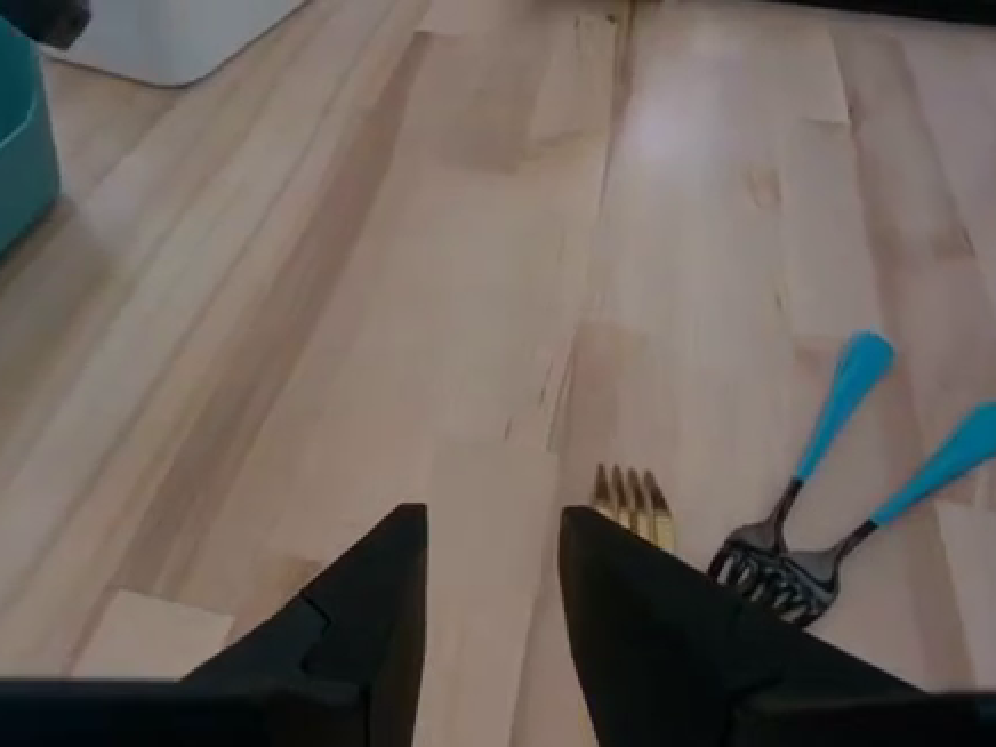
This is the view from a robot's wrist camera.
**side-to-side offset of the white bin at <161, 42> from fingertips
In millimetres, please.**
left by 169 millimetres

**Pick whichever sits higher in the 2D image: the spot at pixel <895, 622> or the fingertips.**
the fingertips

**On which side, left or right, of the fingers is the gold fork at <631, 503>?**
right

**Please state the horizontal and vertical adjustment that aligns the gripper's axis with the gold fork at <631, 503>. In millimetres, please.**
right by 57 millimetres, down by 60 millimetres

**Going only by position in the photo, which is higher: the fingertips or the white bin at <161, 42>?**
the white bin at <161, 42>

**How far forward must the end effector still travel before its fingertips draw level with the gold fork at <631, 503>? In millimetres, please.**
135 millimetres

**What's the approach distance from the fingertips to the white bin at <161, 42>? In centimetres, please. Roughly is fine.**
37 centimetres

